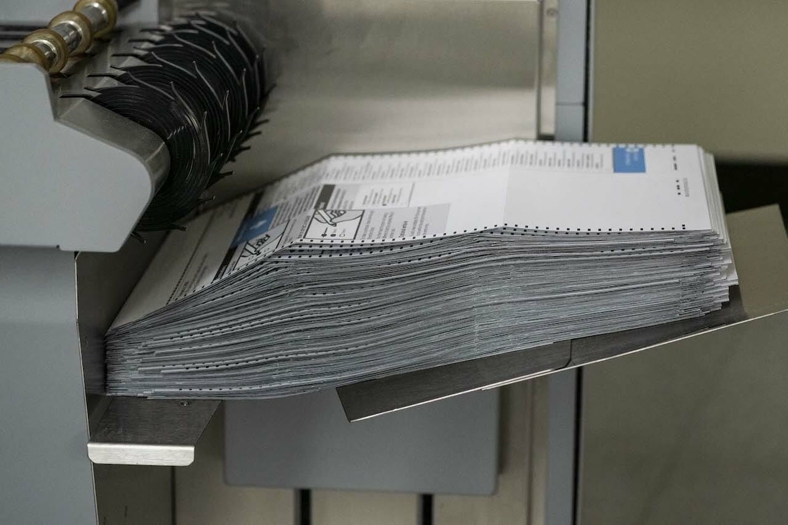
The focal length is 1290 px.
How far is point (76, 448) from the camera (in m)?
0.76
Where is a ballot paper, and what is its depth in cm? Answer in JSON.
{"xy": [423, 267], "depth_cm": 77.0}
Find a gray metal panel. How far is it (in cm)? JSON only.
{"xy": [364, 446], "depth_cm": 102.8}
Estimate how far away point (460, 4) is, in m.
0.93
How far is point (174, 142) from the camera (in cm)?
74.7
